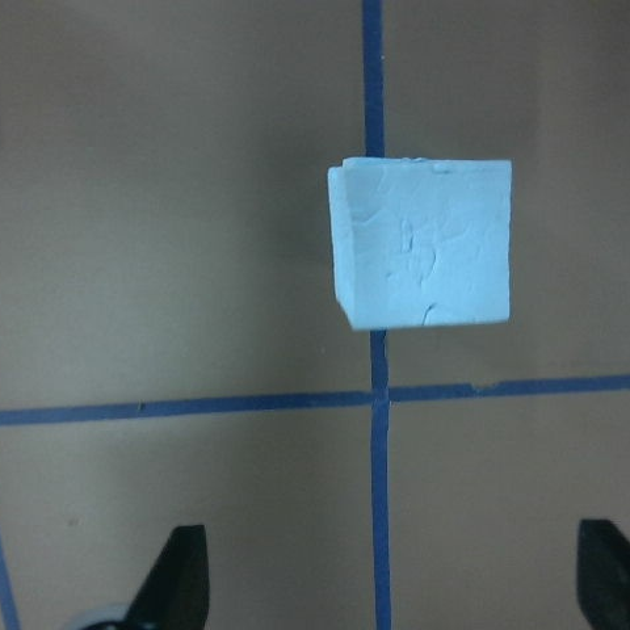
With respect to the fingers, the block near (420,226) is located on the right.
Along the tool axis, the block near (420,226) sits beyond the tool tip by 6.4 cm.
Looking through the wrist camera, the vertical separation between the gripper's forward line and the block near (420,226) is 8.3 cm up.
